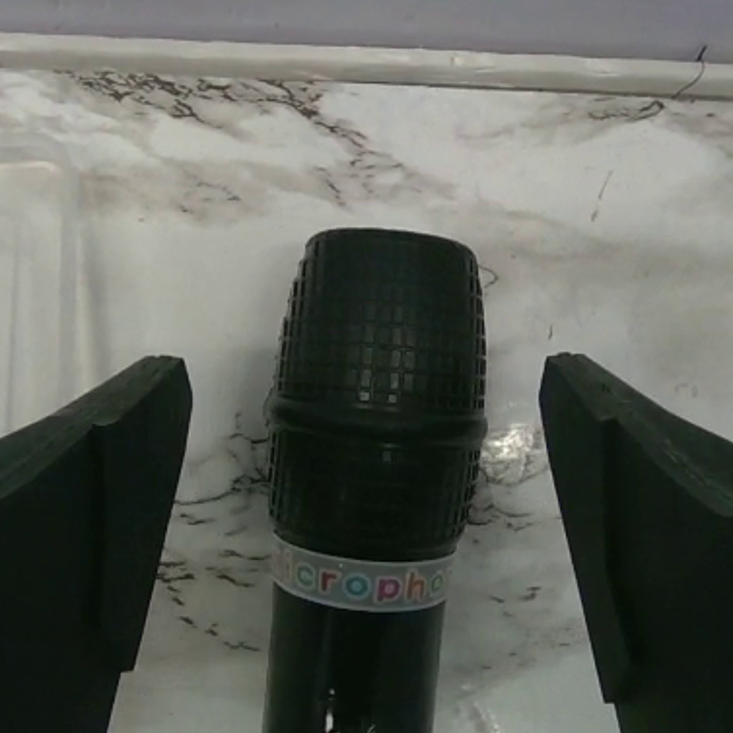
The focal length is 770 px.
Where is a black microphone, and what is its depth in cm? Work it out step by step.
Pixel: (376, 409)
Endpoints: (270, 481), (472, 483)
Size in pixels = √((472 − 270)² + (483 − 481)²) = 202 px
True size ≈ 3.9 cm
Distance from the camera = focal length × true size ÷ size in pixels = 770 × 3.9 ÷ 202 = 14.9 cm
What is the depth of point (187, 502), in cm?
17.2
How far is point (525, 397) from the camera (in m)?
0.187
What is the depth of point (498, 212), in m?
0.193
